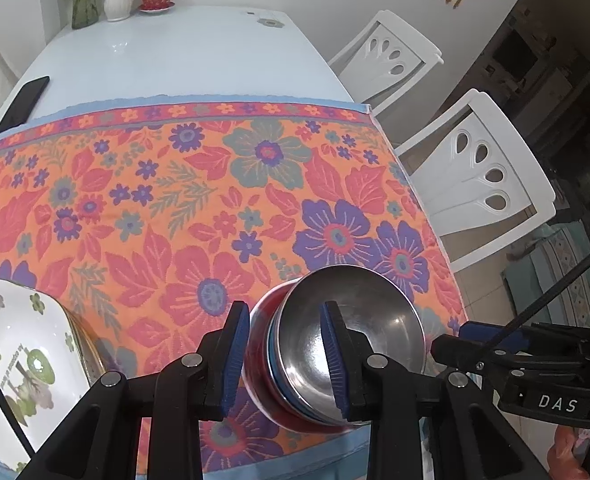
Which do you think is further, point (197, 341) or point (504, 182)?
point (504, 182)

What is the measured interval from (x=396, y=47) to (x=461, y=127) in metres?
0.34

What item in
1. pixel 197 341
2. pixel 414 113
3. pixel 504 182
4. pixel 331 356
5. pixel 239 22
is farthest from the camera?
pixel 414 113

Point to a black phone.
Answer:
(23, 104)

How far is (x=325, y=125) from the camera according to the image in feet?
1.40

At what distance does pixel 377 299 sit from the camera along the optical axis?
210 mm

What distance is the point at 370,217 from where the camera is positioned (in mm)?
361

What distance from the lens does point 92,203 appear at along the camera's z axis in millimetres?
251

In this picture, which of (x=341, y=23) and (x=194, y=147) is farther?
(x=341, y=23)

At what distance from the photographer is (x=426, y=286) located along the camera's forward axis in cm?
34.0

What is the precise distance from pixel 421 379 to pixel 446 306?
0.32 m

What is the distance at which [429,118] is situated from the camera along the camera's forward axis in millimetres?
1491

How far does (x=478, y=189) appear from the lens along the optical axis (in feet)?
1.76

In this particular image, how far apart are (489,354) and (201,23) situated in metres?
0.87

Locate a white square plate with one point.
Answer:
(18, 356)

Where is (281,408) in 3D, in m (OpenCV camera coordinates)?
(-0.008, 0.117, 0.165)

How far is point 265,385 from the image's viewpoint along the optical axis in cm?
16.6

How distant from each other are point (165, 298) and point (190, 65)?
0.45 m

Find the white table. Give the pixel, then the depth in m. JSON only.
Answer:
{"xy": [179, 53], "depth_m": 0.446}

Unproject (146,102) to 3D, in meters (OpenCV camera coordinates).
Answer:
(-0.230, -0.216, 0.344)
